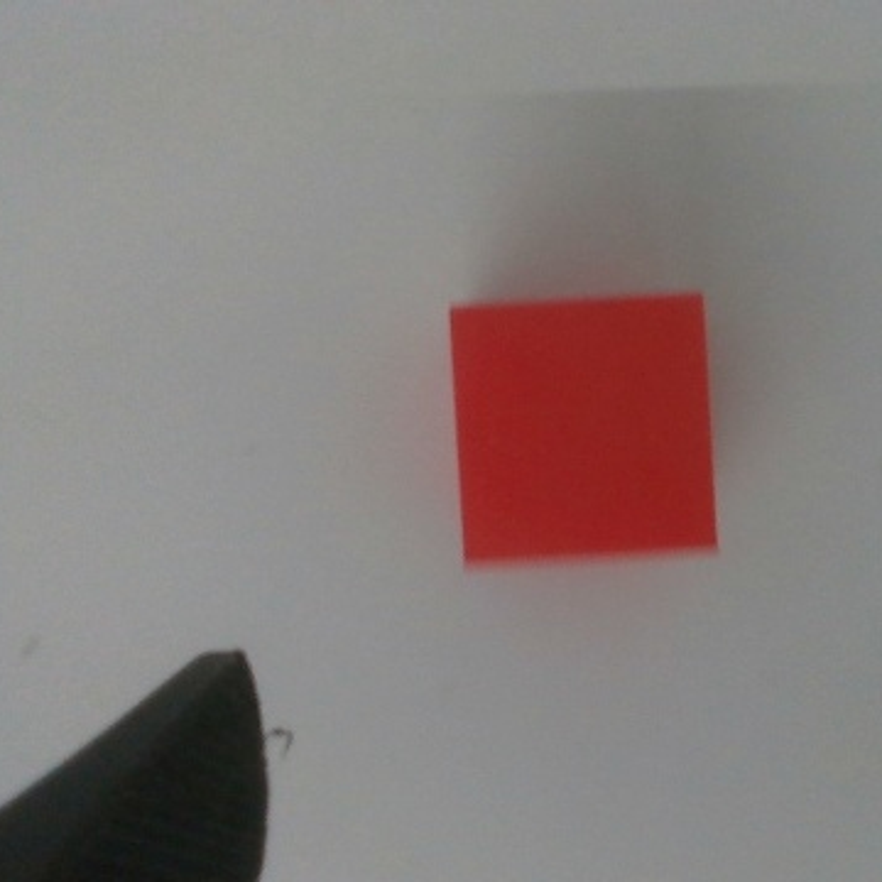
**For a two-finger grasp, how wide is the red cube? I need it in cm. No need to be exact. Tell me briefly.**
For the red cube, the width is 5 centimeters.

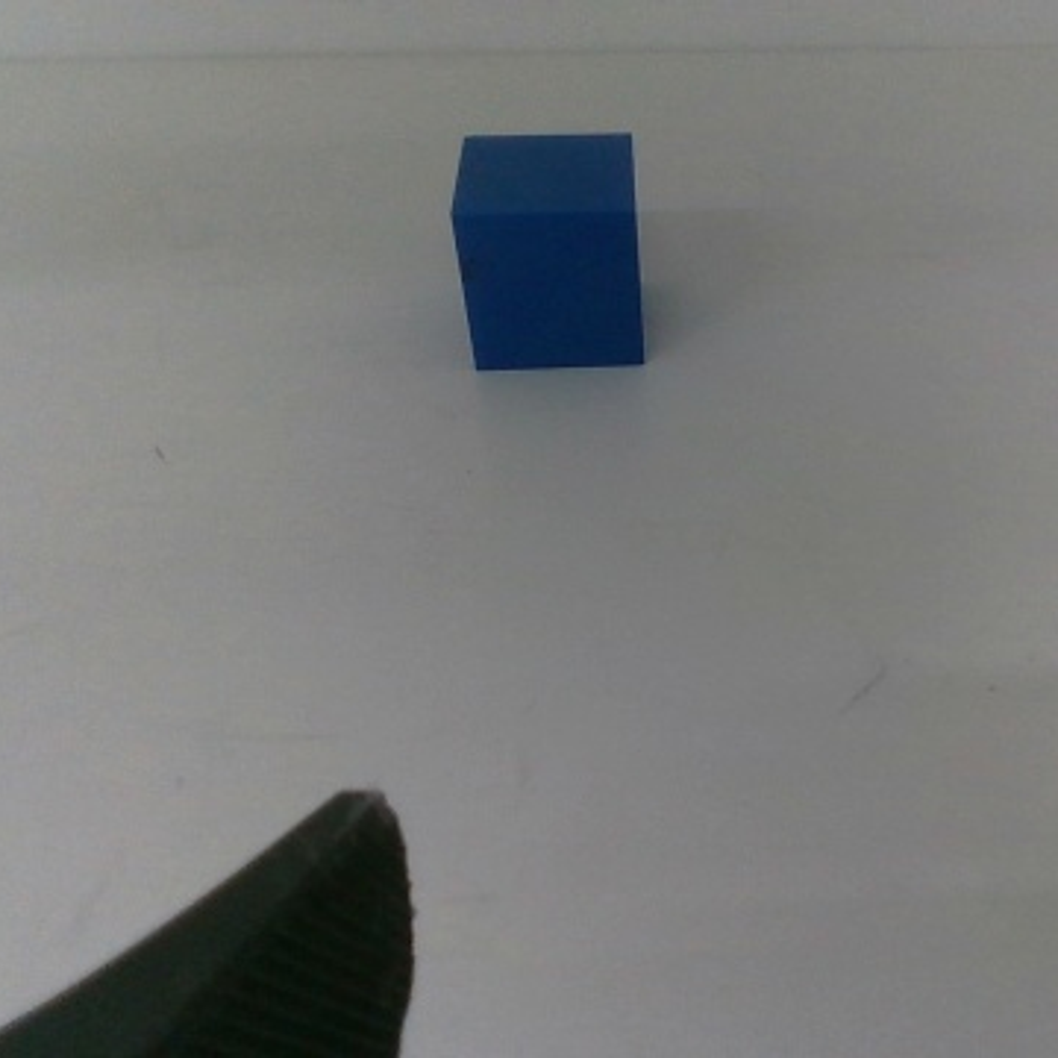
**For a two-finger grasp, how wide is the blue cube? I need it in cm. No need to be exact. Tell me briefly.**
For the blue cube, the width is 5 centimeters.

